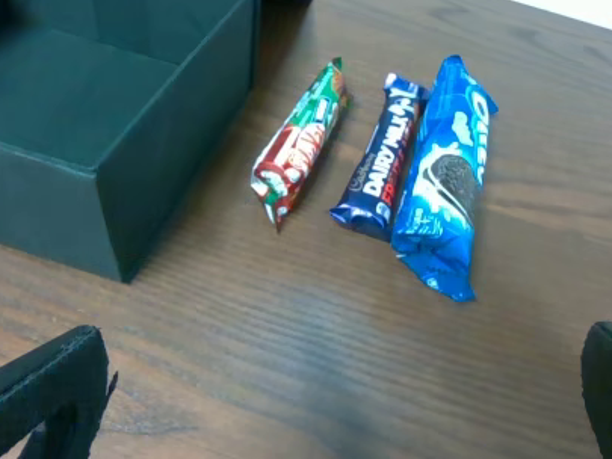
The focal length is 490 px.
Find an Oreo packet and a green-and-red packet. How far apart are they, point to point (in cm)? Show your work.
Oreo packet: pixel (434, 233), depth ≈ 24.7 cm
Green-and-red packet: pixel (289, 156), depth ≈ 28.6 cm
Gap in the image plane ≈ 8.7 cm
Depth gap = 28.6 - 24.7 = 3.9 cm
Total distance = √(gap in the image plane² + depth gap²) = √(8.7² + 3.9²) = 9.5 cm
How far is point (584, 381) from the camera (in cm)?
9.5
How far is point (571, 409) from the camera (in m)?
0.24
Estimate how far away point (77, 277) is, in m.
0.24
